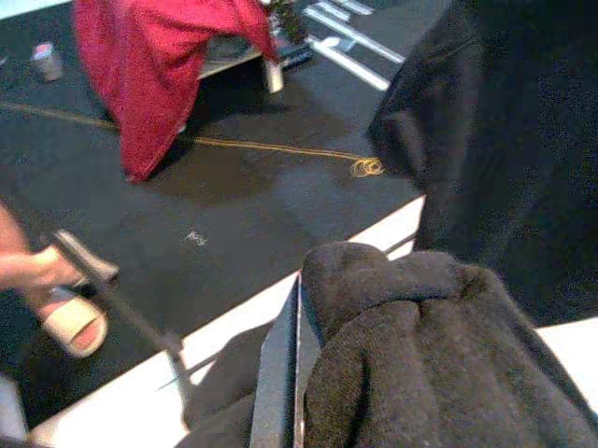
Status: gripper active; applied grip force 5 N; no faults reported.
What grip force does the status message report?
The reported grip force is 5 N.
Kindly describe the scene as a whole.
Dark fabric lies in the foreground over a white surface, and more dark fabric hangs at the right. Beyond it, a red cloth is draped over an object on a dark floor, where a thin yellow cord ends in a loose coil. Part of a person wearing a light-coloured sandal or slipper is visible at the left.
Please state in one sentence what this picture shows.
The picture shows several pieces of fabric in an indoor space, with a dark floor and part of a person visible at the left edge.
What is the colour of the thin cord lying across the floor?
The cord is yellow.
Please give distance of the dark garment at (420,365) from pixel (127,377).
100 centimeters
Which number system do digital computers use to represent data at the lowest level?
The binary system.
